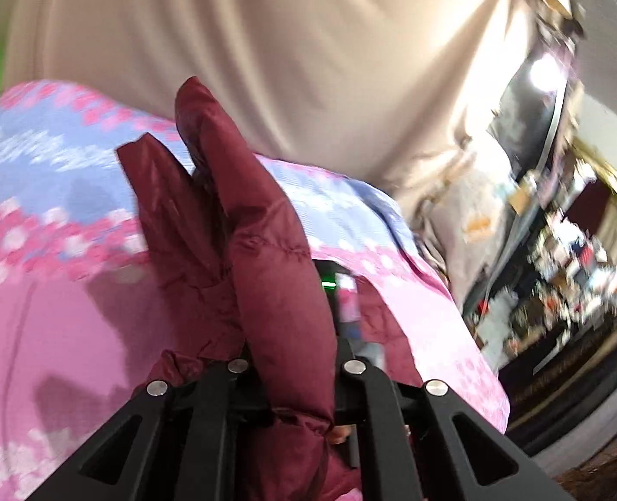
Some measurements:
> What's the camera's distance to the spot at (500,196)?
The depth is 0.734 m.
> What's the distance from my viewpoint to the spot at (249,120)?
It's 0.548 m away.
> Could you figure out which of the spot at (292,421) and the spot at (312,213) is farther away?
The more distant is the spot at (312,213).
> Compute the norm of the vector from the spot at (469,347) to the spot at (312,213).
Around 0.579 m, point to point.
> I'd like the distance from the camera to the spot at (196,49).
The depth is 0.365 m.
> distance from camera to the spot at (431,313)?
I'd estimate 0.648 m.
